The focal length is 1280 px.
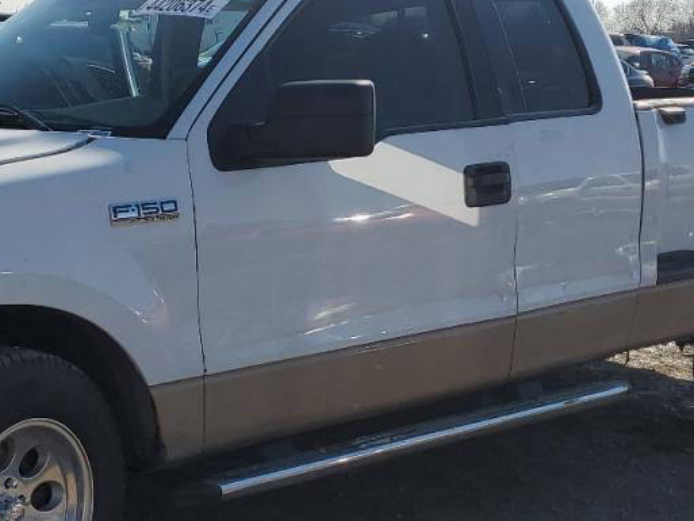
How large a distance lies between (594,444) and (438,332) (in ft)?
6.30

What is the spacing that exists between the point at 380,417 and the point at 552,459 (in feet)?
4.43

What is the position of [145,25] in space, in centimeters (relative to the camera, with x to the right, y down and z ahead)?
(-69, -80, 434)

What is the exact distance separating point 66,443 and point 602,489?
2726mm

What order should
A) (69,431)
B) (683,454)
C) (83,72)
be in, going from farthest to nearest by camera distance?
1. (683,454)
2. (83,72)
3. (69,431)

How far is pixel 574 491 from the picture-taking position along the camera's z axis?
5426 mm

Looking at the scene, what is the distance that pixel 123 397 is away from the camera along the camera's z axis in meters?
3.74

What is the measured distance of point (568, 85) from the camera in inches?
202

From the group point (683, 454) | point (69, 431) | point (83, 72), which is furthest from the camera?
point (683, 454)

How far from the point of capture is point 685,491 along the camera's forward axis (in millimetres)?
5512

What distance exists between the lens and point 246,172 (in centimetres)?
389

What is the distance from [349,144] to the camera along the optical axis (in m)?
3.84

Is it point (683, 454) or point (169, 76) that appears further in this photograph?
point (683, 454)

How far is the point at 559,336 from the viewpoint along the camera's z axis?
499 cm

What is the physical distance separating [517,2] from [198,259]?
6.54 ft

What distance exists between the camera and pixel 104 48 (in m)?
4.33

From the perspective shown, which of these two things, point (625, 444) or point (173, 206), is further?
point (625, 444)

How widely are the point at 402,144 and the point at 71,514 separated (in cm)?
167

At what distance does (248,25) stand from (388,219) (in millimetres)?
781

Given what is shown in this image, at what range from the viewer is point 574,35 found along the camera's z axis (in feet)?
17.3

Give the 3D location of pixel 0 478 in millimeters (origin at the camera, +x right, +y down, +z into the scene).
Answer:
(-948, 598, 3410)

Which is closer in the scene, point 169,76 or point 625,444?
point 169,76

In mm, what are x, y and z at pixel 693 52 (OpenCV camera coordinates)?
(11164, -6781, 44070)
